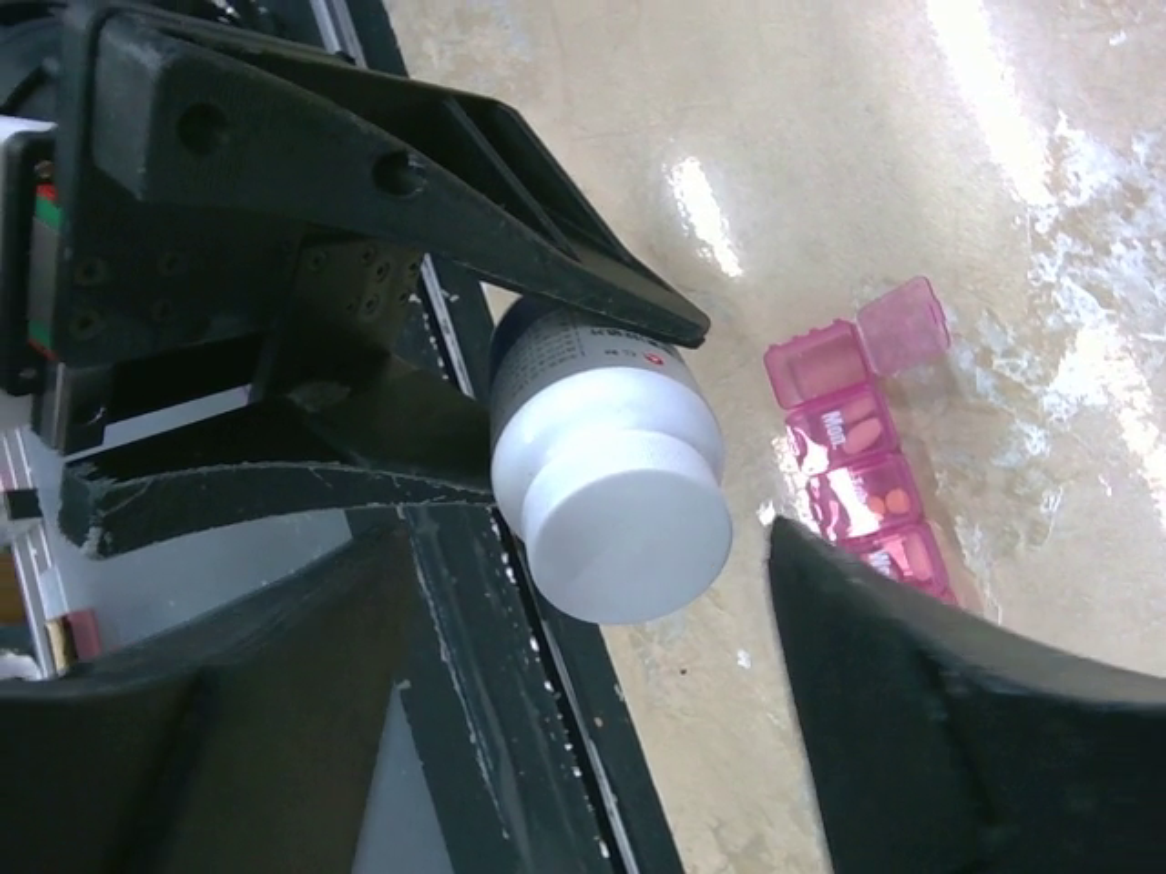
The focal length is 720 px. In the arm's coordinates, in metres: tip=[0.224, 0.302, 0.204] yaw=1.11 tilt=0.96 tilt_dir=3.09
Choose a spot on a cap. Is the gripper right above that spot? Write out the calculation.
Cap: pixel (627, 528)
Where the gripper would land: (590, 534)
Error right in the image ~ 0.015 m
Error up in the image ~ 0.003 m
Image right, in the arm's axes = (cos(yaw), sin(yaw)) = (cos(1.11), sin(1.11)) = (0.445, 0.896)
Image up, in the arm's axes = (-sin(yaw), cos(yaw)) = (-0.896, 0.445)
Move = error right * image right + error up * image up = 0.015 * (0.445, 0.896) + 0.003 * (-0.896, 0.445) = (0.004, 0.015) m
New position = tip + move = (0.224, 0.302) + (0.004, 0.015) = (0.228, 0.317) m
Distance to move = sqrt(0.004**2 + 0.015**2) = 0.016 m
Lined up (within 0.02 m)? 0.016 < 0.02, so yes
